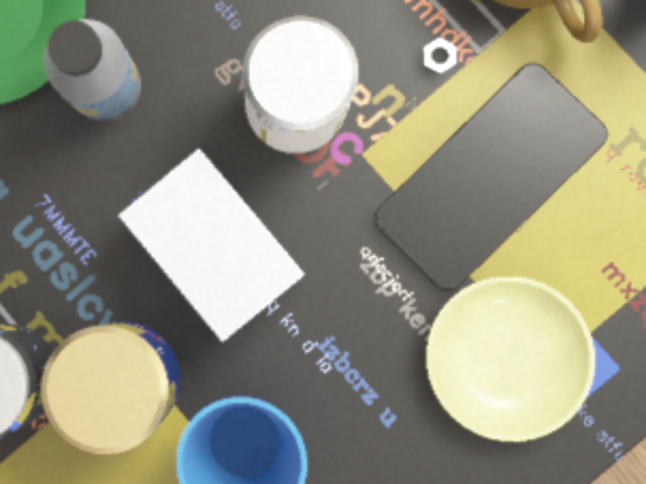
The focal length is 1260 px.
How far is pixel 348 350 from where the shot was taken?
2.738ft

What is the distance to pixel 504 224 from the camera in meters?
0.834

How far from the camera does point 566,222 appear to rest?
844 mm

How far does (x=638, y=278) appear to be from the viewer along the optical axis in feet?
2.771

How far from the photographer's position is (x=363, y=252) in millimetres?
838

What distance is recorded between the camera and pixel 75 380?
28.24 inches

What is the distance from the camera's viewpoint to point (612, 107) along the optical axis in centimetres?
84.9

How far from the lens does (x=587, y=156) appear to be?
2.750 feet
